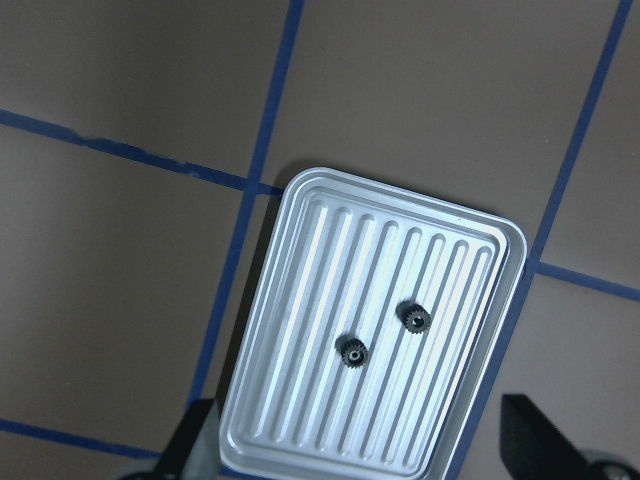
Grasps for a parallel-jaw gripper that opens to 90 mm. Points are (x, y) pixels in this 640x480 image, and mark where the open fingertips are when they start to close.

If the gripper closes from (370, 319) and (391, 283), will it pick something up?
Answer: No

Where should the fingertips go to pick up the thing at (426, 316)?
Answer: [[394, 333], [435, 300]]

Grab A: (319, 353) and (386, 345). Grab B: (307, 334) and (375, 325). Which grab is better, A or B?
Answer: A

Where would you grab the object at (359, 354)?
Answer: [[329, 360], [378, 342]]

